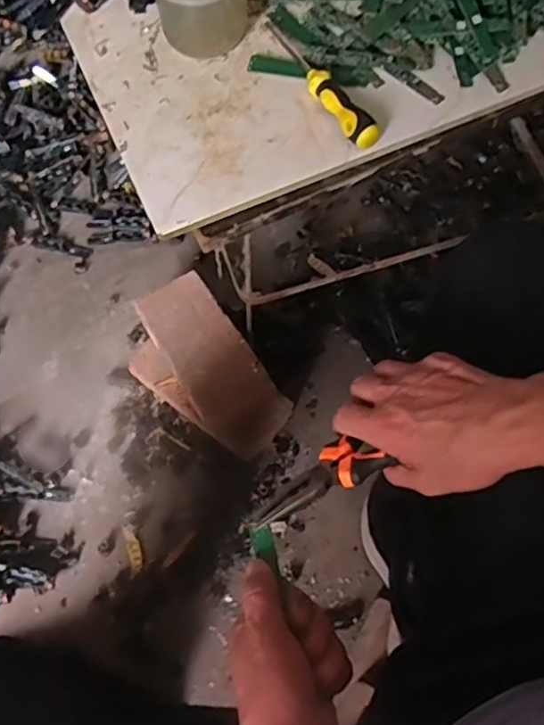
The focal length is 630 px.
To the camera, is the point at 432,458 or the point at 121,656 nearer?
the point at 432,458

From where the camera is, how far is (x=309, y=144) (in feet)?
1.672

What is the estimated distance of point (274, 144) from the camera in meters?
0.509

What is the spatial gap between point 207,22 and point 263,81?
6.3cm

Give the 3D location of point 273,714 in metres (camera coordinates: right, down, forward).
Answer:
(0.000, 0.190, 0.337)

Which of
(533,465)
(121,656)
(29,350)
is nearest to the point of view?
(533,465)

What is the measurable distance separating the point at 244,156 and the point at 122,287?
1.577ft

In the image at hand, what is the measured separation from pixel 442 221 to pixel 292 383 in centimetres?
33.2

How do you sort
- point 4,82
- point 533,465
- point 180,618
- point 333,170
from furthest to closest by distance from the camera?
point 4,82 → point 180,618 → point 333,170 → point 533,465

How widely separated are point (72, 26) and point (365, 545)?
0.649 meters

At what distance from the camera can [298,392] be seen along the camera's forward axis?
88.3cm

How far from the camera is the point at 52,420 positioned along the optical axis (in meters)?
0.859

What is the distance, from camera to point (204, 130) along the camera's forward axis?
20.21 inches

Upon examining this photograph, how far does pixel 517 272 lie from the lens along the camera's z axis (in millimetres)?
509

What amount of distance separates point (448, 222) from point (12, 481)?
71.7 centimetres

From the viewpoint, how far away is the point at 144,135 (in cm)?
51.0

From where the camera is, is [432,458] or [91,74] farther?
[91,74]

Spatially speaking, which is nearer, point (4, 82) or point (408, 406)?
point (408, 406)

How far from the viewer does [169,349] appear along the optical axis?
81.7 centimetres

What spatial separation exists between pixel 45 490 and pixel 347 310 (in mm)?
488

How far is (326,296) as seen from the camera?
928mm

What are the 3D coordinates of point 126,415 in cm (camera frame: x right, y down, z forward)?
(-20.1, 7.3, 85.6)

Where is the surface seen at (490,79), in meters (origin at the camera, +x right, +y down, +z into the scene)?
(0.170, -0.221, 0.527)
